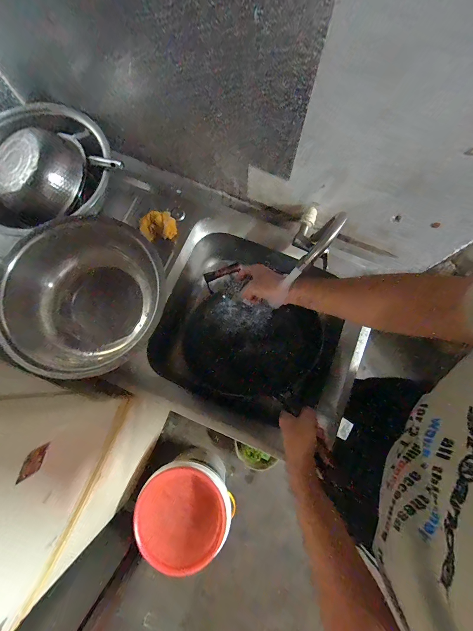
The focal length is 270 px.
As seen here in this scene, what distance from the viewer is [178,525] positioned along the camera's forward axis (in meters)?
0.989

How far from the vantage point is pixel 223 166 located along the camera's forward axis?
63.2 centimetres

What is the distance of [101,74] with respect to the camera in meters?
0.561

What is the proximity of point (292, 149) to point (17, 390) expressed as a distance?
66.0 cm

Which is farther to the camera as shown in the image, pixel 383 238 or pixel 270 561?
pixel 270 561

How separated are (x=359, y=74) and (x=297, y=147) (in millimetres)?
164

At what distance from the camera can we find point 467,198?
46.3cm

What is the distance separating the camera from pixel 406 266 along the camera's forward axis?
67.5 centimetres

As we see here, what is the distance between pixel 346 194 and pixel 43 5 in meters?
0.650

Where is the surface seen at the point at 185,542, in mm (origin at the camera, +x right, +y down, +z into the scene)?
(-182, 802, 964)

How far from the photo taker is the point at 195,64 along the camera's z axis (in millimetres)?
450

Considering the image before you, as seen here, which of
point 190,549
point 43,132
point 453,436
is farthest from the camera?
point 190,549

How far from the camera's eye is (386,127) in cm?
39.2

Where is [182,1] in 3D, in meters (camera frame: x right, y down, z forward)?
(-0.075, -0.431, 0.375)

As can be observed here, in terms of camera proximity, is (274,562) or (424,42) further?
(274,562)

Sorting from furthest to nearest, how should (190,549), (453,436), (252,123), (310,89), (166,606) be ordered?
(166,606) > (190,549) > (252,123) > (310,89) > (453,436)

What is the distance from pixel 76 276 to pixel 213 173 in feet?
1.338

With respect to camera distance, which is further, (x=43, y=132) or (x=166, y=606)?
(x=166, y=606)

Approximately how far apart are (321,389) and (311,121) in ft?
1.748

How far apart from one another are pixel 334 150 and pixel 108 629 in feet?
6.076

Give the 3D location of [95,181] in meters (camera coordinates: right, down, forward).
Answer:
(-0.335, -0.317, 0.646)

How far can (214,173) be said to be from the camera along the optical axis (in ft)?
2.195

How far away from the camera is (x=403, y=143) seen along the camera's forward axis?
1.335 ft
